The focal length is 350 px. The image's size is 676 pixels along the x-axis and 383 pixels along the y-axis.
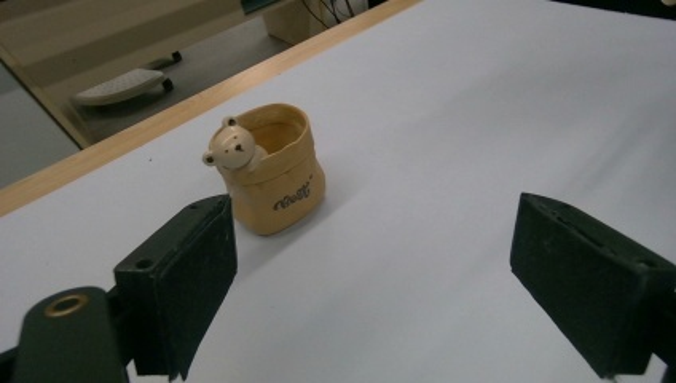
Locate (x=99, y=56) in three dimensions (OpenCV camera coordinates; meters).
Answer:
(-0.837, -0.471, 1.206)

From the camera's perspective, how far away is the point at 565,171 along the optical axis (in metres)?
0.292

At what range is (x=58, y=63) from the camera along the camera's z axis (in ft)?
3.742

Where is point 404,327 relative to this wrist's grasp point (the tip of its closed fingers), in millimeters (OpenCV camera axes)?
(33, 82, 110)

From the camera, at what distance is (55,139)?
1214 millimetres

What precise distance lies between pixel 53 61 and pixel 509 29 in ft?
4.464

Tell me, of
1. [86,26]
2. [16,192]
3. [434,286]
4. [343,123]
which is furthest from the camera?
[86,26]

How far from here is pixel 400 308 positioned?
9.10 inches

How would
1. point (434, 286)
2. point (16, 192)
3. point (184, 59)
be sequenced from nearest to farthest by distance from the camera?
point (434, 286), point (16, 192), point (184, 59)

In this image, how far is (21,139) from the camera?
3.774 ft

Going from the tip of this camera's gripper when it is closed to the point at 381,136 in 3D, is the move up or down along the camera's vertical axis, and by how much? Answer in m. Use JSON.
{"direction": "up", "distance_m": 0.063}

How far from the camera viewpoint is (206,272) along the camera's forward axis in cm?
8.0

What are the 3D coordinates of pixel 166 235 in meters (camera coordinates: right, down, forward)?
(-0.037, 0.010, 0.074)

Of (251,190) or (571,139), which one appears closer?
(251,190)

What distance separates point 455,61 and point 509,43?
83 mm

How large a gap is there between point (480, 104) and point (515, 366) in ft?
0.875

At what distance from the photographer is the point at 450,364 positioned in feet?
0.668

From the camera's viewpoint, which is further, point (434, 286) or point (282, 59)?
point (282, 59)

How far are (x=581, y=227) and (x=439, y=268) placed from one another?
0.585 feet

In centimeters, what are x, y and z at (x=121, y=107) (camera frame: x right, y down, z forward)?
(-109.1, -41.9, 173.9)

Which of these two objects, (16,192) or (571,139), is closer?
(571,139)

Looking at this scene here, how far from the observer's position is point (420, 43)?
19.30 inches

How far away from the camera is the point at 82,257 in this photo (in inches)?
11.89

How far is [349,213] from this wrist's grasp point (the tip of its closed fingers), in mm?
183

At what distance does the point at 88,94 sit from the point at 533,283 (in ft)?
6.740

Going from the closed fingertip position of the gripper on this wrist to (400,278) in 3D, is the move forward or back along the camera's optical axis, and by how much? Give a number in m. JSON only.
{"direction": "forward", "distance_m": 0.134}

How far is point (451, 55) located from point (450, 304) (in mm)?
350
